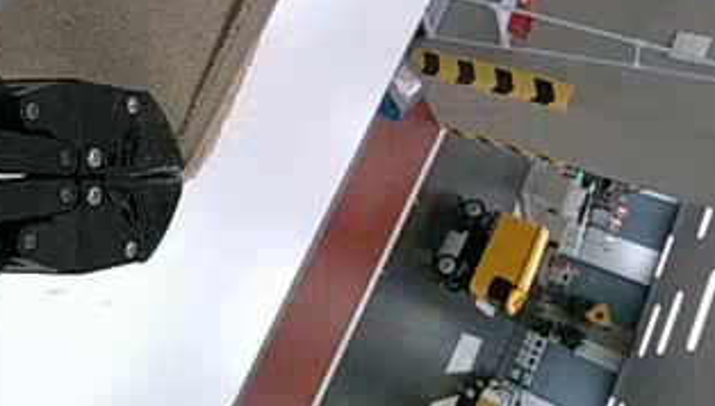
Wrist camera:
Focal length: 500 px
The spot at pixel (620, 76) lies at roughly 2.09 m from the camera.
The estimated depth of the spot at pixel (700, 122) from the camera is 1.94 m.
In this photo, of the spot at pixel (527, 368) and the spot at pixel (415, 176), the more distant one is the spot at pixel (527, 368).
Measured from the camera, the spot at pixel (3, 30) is 0.26 m away.
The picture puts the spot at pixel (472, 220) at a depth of 4.28 m.
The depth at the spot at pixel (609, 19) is 2.18 m.
